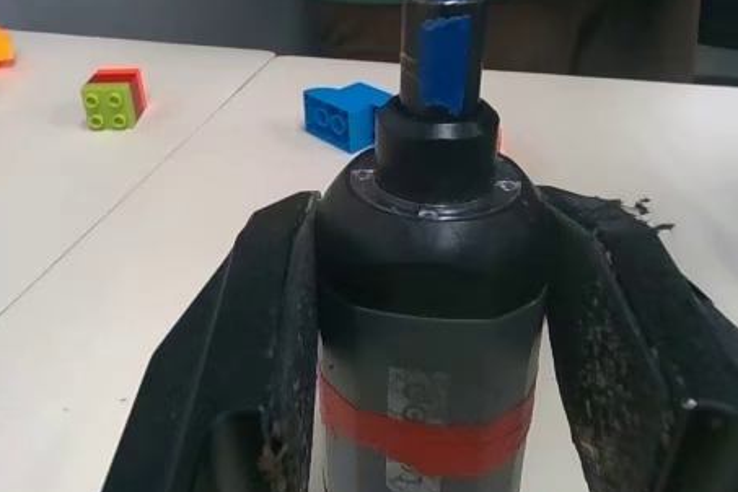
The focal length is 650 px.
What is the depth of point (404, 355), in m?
0.083
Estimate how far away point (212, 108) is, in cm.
48.7
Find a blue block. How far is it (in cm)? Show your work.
Position in the image: (338, 113)
Opposite edges: (328, 143), (350, 85)
Apparent span = √((350 - 328)² + (143 - 85)²) = 62 px
Real span ≈ 4.1 cm
Depth = focal length · real span / apparent span = 650 · 4.1 / 62 = 43.0 cm
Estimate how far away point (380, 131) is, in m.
0.084
